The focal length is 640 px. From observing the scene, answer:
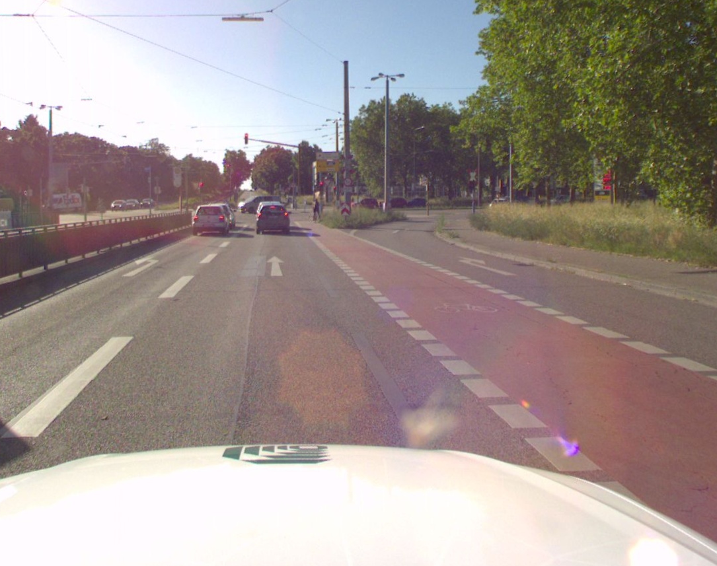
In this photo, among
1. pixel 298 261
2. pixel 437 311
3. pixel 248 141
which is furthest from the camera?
pixel 248 141

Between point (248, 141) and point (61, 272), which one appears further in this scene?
point (248, 141)

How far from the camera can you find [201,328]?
788 cm

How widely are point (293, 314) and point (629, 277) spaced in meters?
7.27

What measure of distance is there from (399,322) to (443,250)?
13.2 meters

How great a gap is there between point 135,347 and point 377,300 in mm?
4464

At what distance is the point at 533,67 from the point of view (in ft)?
102

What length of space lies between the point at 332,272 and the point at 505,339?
7264 millimetres

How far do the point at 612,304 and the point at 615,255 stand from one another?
7.59 metres

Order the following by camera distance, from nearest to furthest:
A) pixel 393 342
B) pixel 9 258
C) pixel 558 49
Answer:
pixel 393 342 → pixel 9 258 → pixel 558 49

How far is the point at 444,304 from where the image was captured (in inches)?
393

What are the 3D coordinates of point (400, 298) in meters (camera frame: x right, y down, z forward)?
(0.59, 0.22, 10.70)

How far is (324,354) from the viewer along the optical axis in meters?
6.71

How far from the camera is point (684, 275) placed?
1328 cm

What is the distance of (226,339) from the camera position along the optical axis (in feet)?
23.8

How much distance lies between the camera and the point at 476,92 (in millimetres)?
46719

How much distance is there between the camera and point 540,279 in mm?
13679

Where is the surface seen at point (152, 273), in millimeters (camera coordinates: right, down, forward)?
(-4625, -207, 13812)

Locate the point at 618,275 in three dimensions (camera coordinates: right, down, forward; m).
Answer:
(4.92, -0.22, 13.46)

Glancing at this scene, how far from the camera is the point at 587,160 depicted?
4868cm

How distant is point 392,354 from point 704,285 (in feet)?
24.3

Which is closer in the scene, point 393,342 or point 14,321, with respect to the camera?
point 393,342

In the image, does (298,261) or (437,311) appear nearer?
(437,311)
